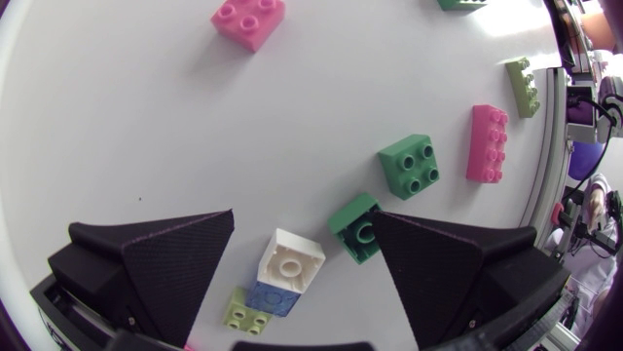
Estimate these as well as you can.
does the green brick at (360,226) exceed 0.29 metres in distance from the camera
No.

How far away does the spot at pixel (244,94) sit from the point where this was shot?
About 0.125 metres.

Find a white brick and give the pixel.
(291,263)

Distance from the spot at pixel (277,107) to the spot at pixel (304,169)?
About 0.040 metres.

